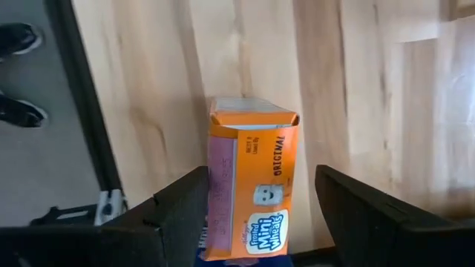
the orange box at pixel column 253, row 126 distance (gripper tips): 26 mm
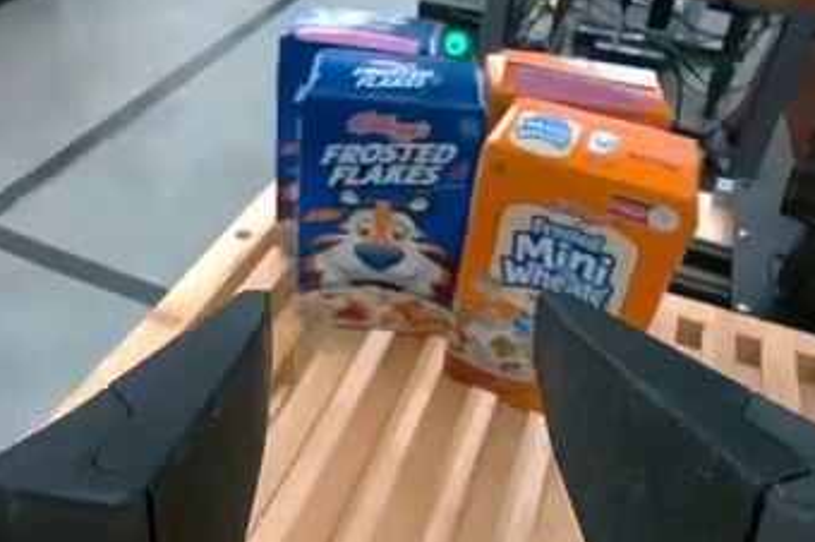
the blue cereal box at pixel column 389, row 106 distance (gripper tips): 204 mm
